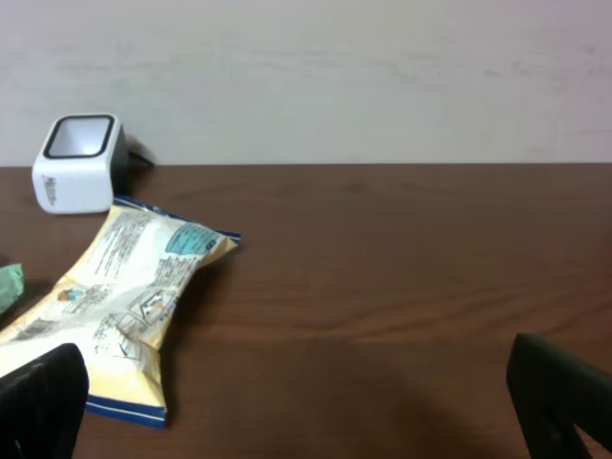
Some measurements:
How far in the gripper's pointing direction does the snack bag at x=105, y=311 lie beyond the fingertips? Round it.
16 centimetres.
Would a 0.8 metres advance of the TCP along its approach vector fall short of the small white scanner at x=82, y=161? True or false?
False.
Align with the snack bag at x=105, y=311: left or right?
Left.
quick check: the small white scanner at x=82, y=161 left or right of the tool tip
Left.
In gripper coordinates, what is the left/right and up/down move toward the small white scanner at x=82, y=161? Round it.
24 centimetres left, 5 centimetres down.
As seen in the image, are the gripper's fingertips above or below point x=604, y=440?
Above.
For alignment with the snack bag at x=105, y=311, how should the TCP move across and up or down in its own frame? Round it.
13 centimetres left, 10 centimetres down.
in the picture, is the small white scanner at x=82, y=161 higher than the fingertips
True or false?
True.
